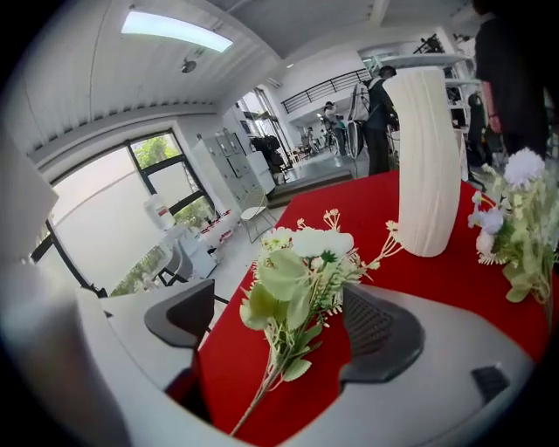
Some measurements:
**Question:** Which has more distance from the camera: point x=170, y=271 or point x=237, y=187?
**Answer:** Point x=237, y=187 is further.

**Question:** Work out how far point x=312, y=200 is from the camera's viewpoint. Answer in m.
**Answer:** Estimated at 0.48 m.

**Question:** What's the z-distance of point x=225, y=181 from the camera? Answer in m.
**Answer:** About 2.29 m from the camera.

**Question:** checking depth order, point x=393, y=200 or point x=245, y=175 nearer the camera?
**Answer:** Pretty sure it's point x=393, y=200.

